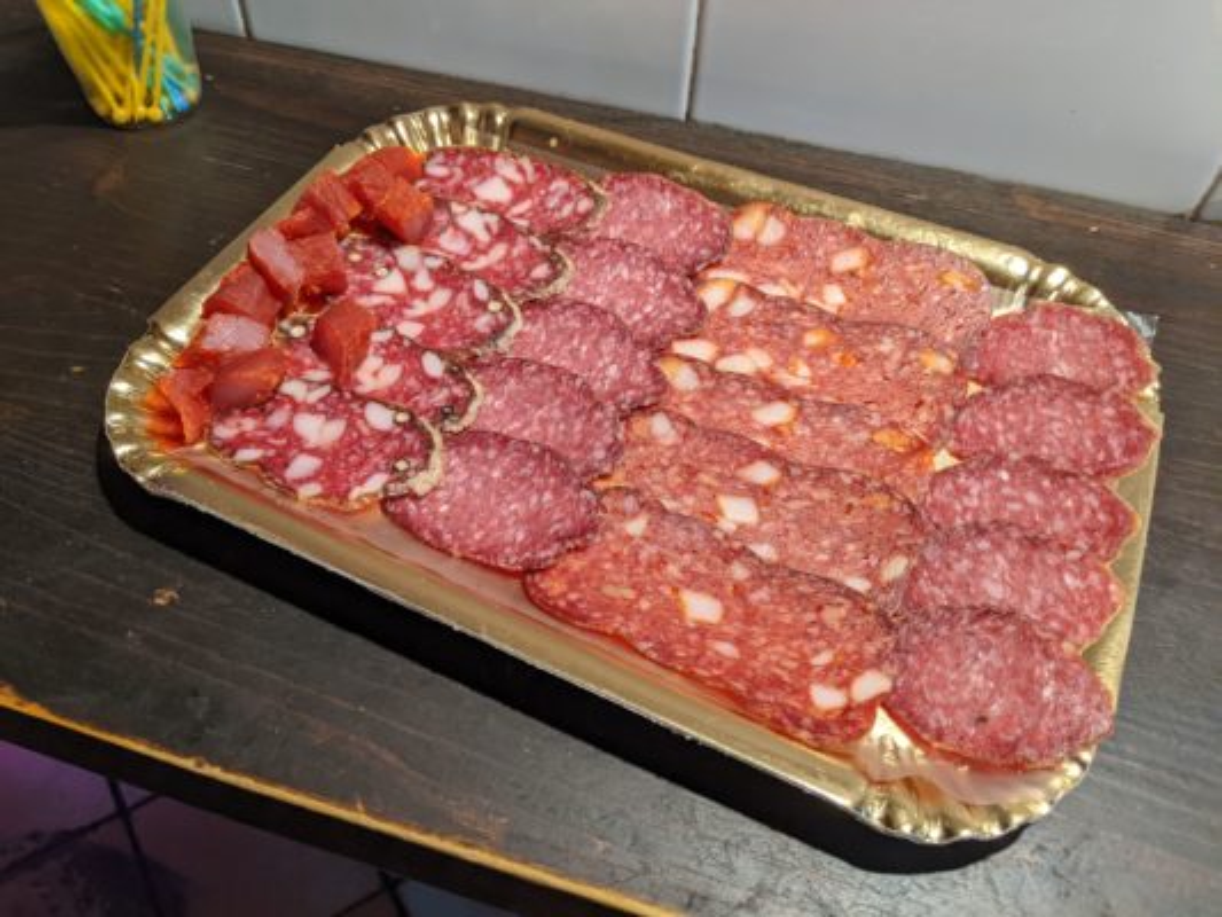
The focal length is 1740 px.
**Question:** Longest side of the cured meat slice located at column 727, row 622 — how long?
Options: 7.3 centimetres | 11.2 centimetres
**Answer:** 11.2 centimetres

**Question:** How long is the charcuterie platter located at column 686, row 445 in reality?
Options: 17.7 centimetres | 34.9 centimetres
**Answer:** 34.9 centimetres

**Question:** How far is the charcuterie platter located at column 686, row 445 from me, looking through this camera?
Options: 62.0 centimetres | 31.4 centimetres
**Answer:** 62.0 centimetres

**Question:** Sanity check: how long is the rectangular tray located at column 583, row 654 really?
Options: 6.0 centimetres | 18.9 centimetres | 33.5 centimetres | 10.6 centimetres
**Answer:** 33.5 centimetres

